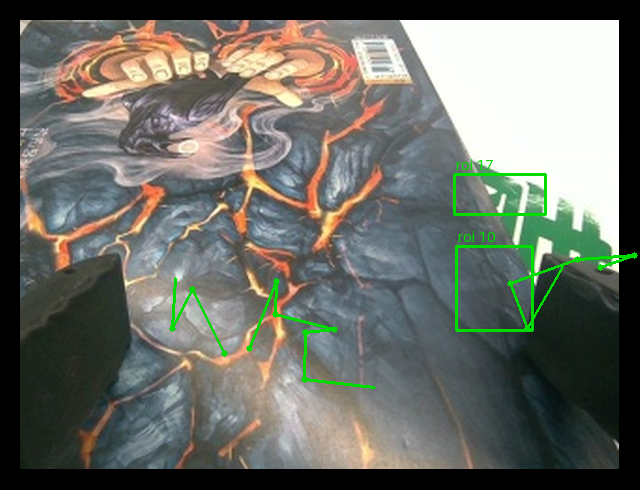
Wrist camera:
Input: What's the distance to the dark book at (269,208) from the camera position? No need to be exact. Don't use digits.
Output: Twelve centimetres.
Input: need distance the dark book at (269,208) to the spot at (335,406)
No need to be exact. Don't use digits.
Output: Six centimetres.
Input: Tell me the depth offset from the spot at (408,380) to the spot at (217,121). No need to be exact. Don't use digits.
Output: Five centimetres.
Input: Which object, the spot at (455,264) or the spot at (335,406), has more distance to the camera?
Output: The spot at (455,264).
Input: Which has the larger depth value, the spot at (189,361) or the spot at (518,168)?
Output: The spot at (518,168).
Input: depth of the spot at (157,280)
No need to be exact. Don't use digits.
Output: Ten centimetres.
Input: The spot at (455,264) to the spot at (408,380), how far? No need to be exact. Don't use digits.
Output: Four centimetres.
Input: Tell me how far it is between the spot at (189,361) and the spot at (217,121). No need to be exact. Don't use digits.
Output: Nine centimetres.
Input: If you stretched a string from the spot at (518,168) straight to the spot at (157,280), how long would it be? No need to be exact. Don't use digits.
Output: Thirteen centimetres.
